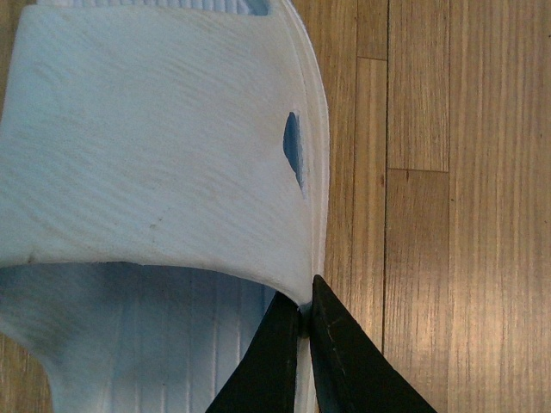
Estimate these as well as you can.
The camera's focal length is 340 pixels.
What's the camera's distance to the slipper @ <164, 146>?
Somewhere near 0.072 meters.
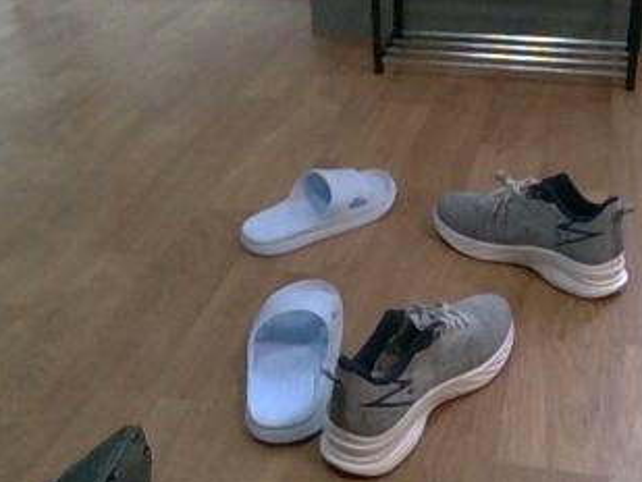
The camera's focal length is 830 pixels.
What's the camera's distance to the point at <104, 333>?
Somewhere near 0.960 meters.
